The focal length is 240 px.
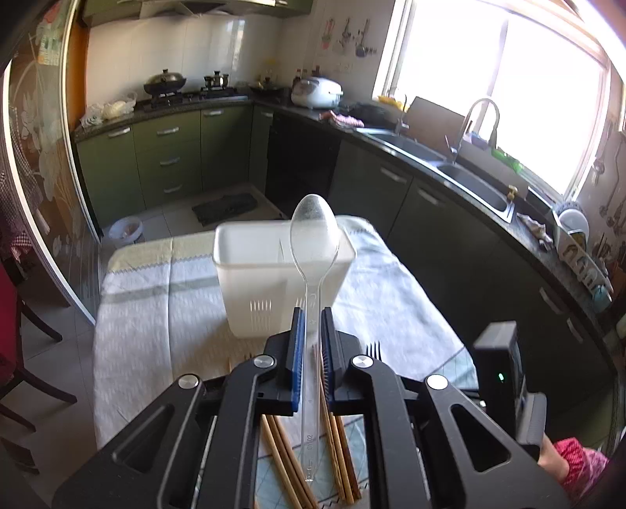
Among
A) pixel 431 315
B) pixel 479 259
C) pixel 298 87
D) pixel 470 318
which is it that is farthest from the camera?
pixel 298 87

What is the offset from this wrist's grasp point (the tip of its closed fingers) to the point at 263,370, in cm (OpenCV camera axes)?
(-1.6, 0.4, -5.6)

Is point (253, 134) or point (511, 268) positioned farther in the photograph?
point (253, 134)

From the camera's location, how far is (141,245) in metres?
0.405

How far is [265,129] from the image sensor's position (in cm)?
145.8

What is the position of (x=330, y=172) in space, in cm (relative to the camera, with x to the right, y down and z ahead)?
(10.0, -42.0, 116.0)

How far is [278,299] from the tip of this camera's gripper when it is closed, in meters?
0.137

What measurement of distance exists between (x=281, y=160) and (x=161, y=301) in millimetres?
1309

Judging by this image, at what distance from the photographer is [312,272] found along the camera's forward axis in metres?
0.123

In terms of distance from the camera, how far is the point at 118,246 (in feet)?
3.599

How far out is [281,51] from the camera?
1599 millimetres

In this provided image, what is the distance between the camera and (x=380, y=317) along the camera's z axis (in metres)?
0.387

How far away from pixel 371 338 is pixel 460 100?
147.9 cm

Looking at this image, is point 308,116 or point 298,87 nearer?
point 308,116

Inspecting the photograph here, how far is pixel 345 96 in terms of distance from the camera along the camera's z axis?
1.483 meters

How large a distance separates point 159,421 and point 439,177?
0.958 m

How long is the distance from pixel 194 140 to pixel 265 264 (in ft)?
5.205

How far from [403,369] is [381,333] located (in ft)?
0.232

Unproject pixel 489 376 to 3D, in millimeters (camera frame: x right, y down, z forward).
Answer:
(122, 82, 116)

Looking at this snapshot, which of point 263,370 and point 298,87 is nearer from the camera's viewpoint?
point 263,370

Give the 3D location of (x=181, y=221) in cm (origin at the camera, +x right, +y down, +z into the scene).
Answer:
(-94.5, -25.6, 156.6)

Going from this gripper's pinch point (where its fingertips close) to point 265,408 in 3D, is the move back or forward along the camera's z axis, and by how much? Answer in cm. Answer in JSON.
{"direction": "back", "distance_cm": 6.5}

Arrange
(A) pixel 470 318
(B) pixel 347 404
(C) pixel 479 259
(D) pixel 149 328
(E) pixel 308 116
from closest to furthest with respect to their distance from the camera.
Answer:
(B) pixel 347 404
(D) pixel 149 328
(C) pixel 479 259
(A) pixel 470 318
(E) pixel 308 116

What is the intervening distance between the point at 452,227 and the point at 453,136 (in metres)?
0.636

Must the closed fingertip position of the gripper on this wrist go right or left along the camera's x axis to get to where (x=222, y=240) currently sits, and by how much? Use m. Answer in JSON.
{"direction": "left", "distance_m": 0.094}

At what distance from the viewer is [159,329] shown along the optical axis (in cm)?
29.6

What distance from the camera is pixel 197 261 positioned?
405 millimetres
